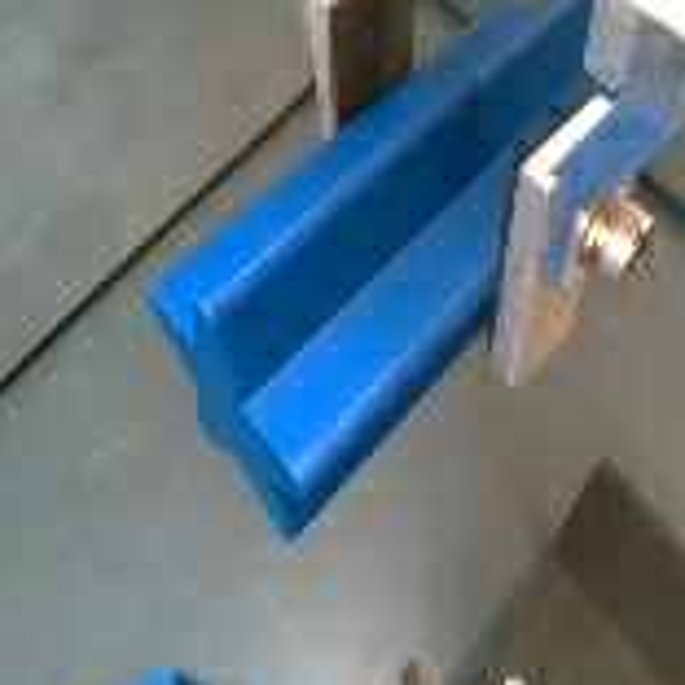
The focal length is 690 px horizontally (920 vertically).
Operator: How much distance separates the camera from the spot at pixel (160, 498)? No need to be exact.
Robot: Roughly 34 centimeters from the viewpoint.
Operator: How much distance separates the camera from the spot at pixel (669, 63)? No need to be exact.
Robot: Roughly 10 centimeters from the viewpoint.
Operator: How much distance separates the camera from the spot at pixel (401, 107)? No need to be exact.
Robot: Roughly 14 centimeters from the viewpoint.
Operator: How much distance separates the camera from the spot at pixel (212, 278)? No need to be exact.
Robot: Roughly 12 centimeters from the viewpoint.
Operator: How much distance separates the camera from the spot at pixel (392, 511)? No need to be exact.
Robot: Roughly 32 centimeters from the viewpoint.
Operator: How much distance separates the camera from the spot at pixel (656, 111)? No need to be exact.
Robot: Roughly 10 centimeters from the viewpoint.
